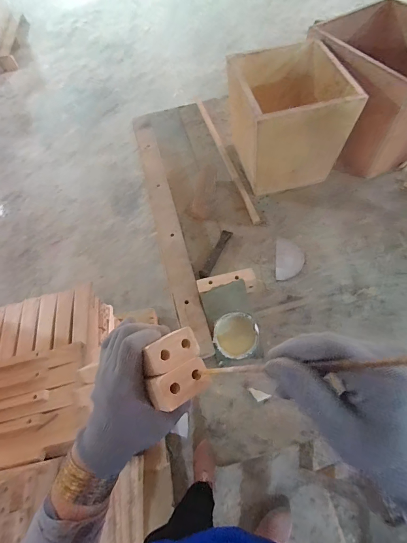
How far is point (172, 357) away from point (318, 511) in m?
1.188

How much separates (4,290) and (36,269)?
0.185 meters

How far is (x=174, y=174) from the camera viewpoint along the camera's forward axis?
2.749 ft

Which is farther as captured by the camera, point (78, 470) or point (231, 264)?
point (231, 264)

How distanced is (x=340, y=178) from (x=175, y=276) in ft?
1.698

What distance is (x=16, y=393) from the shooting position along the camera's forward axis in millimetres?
672

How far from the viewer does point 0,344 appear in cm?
79.1

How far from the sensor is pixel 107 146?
2.281 meters

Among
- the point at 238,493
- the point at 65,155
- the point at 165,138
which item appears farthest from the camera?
the point at 65,155

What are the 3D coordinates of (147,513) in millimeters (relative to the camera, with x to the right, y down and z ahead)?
(-188, 811, 1011)

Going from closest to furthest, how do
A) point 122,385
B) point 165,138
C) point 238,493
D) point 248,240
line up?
point 122,385 < point 248,240 < point 165,138 < point 238,493

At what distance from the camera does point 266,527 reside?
1.059m

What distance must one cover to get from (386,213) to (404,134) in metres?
0.185

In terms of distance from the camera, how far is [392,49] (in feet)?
2.687

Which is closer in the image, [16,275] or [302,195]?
[302,195]

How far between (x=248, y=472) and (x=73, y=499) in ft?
3.581

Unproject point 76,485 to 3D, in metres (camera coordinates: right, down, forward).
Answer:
(-0.115, 0.194, 0.273)

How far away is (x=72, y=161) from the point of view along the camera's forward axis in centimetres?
221.7

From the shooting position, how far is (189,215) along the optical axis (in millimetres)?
761

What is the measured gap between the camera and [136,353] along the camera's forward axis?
0.266 metres

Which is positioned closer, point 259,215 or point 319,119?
point 319,119

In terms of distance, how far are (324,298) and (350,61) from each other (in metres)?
0.555

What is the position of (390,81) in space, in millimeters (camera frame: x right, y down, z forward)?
(394, -400, 635)
